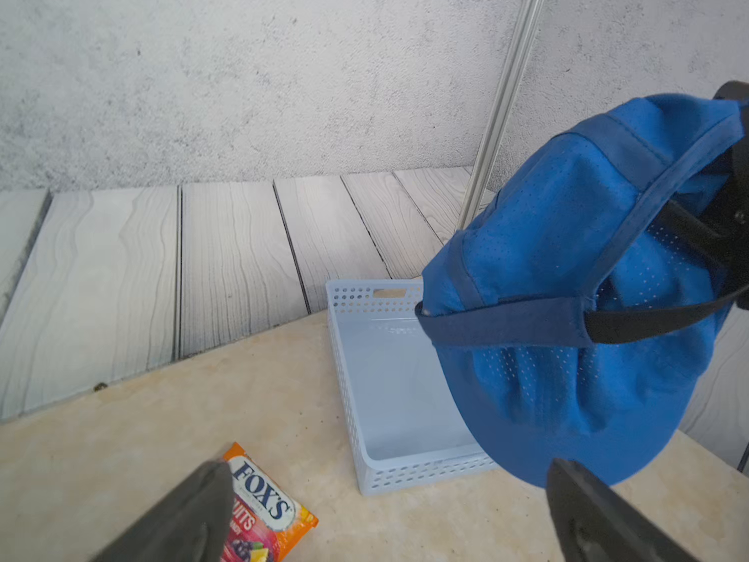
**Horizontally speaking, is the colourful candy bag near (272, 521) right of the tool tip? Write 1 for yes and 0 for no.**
0

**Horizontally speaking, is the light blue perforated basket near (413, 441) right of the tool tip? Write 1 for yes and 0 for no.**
1

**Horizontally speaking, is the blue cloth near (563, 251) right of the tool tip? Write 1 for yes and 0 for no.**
1

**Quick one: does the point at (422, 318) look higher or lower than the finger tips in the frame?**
Higher.

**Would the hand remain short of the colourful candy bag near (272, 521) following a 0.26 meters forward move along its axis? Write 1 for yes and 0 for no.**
0

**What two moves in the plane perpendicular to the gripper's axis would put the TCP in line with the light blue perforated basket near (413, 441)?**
4.6 centimeters right / 30.4 centimeters down.

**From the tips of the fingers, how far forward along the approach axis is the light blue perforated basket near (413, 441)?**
Approx. 25.4 centimeters.

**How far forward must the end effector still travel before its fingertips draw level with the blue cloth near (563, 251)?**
Approx. 7.8 centimeters.

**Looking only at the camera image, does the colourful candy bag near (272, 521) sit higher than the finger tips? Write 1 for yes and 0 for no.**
0.

